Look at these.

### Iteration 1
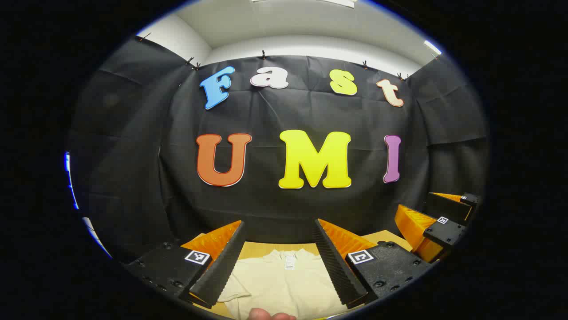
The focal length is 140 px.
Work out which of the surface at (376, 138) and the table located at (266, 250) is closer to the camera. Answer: The table located at (266, 250).
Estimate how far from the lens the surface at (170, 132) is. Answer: Approx. 60.5cm.
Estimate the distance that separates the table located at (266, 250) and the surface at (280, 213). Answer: Approx. 21.6cm.

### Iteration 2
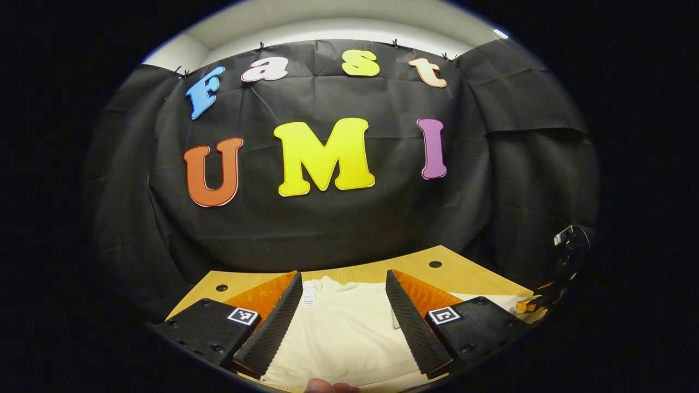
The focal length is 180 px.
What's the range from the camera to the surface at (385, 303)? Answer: Approx. 38.9cm.

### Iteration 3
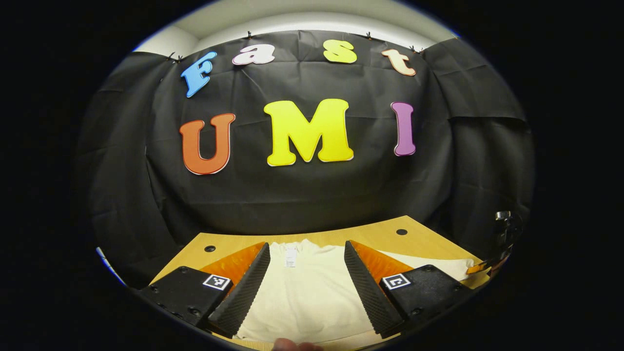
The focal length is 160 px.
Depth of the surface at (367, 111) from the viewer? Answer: Approx. 58.9cm.
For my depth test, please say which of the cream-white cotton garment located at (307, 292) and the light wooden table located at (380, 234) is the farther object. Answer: The light wooden table.
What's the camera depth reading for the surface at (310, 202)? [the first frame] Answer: Approx. 61.0cm.
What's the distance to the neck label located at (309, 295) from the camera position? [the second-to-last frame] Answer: Approx. 44.6cm.

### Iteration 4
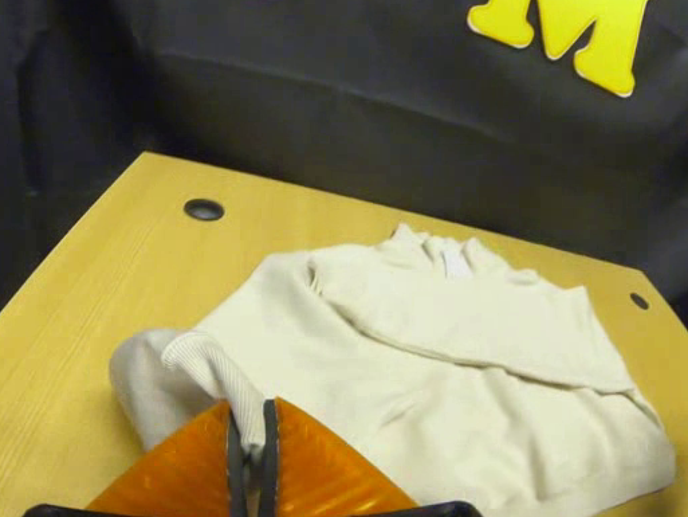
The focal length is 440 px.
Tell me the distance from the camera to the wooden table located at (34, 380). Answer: Approx. 24.9cm.
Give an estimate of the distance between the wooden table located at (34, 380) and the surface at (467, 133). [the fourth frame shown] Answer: Approx. 66.3cm.
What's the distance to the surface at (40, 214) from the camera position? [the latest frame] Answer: Approx. 65.6cm.
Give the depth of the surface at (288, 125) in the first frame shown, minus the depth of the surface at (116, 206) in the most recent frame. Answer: 17.1cm.
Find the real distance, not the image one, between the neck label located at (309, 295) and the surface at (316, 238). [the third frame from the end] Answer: Approx. 23.6cm.
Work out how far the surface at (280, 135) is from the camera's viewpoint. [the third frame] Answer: Approx. 56.7cm.
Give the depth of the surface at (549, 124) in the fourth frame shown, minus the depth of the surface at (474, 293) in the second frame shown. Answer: 30.1cm.
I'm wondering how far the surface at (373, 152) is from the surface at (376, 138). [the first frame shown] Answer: Approx. 9.3cm.
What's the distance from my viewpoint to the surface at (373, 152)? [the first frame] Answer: Approx. 61.9cm.
